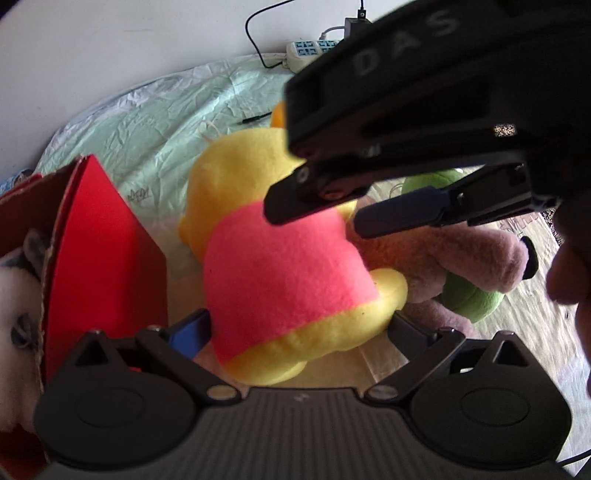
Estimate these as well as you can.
Operator: Which has the larger depth value, the spot at pixel 110,154 or the spot at pixel 332,274?
[a] the spot at pixel 110,154 [b] the spot at pixel 332,274
Robot: [a]
Operator: What's the camera's distance to the spot at pixel 431,359?
[a] 40 centimetres [b] 7 centimetres [c] 23 centimetres [d] 13 centimetres
Robot: [b]
Operator: How far is the spot at pixel 332,274 away from the spot at pixel 110,154?
[a] 37 centimetres [b] 19 centimetres [c] 69 centimetres [d] 130 centimetres
Robot: [a]
